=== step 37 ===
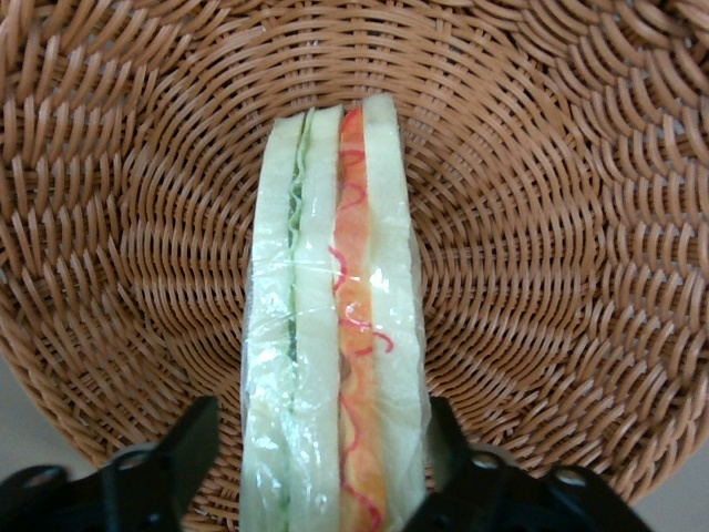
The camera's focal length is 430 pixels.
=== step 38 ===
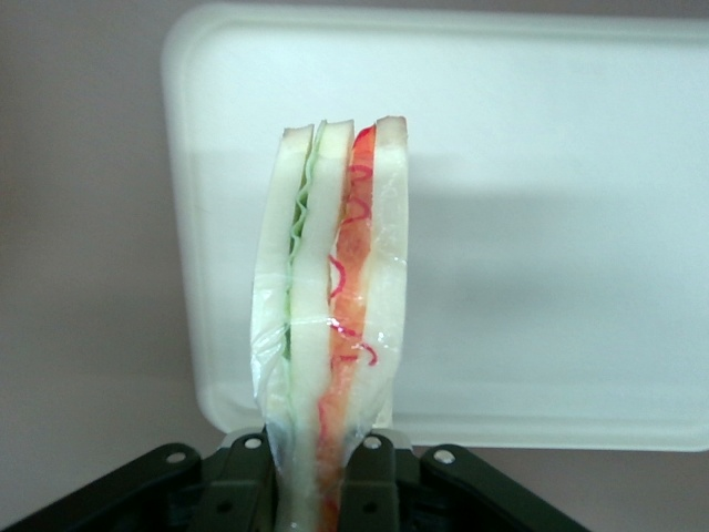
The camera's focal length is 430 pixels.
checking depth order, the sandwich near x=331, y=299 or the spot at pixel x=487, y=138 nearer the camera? The sandwich near x=331, y=299 is in front.
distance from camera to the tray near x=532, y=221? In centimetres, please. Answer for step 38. It's about 25.9 centimetres away.
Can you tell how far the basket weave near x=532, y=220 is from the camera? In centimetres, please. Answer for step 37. 18.2 centimetres, roughly.
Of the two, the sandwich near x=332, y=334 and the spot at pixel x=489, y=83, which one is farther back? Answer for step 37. I think the spot at pixel x=489, y=83.
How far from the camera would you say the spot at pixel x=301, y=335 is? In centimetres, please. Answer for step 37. Close to 12.0 centimetres.
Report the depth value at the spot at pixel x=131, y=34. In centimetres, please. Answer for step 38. It's roughly 22.8 centimetres from the lens.
